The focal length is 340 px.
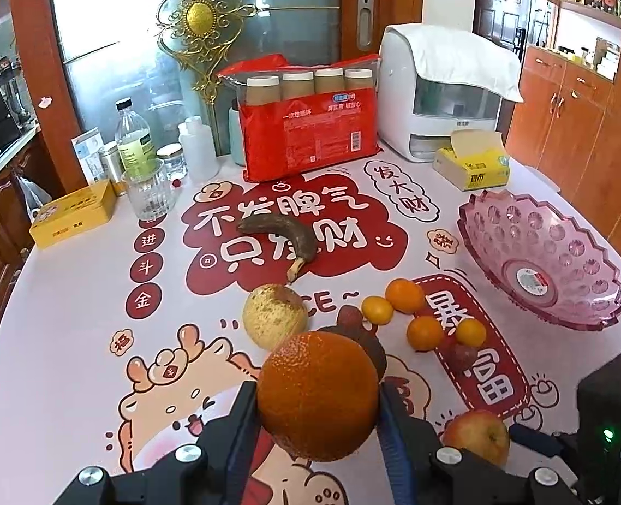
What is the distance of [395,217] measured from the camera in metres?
0.530

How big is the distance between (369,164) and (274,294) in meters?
0.436

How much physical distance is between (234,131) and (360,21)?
38.6 cm

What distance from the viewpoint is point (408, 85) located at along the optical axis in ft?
1.848

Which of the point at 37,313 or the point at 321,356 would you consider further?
the point at 37,313

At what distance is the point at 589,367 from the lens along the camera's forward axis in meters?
0.307

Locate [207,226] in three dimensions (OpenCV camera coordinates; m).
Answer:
(-0.164, -0.044, 0.523)

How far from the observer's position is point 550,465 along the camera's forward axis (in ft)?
0.740

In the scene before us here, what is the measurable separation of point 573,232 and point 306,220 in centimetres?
44.6

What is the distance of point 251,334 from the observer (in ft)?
1.069

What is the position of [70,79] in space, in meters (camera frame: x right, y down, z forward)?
(-0.504, -0.399, 0.513)

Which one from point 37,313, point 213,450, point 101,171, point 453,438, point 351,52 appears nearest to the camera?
point 213,450

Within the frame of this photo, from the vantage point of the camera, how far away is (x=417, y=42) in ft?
1.634

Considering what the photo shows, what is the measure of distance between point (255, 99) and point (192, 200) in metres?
0.212

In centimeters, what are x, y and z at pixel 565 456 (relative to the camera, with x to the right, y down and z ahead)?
(19.9, 14.6, 16.6)

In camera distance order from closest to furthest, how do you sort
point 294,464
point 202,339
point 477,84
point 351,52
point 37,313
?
point 294,464 < point 202,339 < point 37,313 < point 477,84 < point 351,52

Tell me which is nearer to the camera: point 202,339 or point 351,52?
point 202,339

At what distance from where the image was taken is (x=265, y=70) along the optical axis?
518mm

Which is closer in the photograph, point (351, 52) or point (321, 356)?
point (321, 356)

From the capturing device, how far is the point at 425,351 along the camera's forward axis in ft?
1.087

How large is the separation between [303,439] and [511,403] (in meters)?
0.310

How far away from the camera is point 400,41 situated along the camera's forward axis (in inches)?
20.92

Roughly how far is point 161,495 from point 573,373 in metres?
0.450
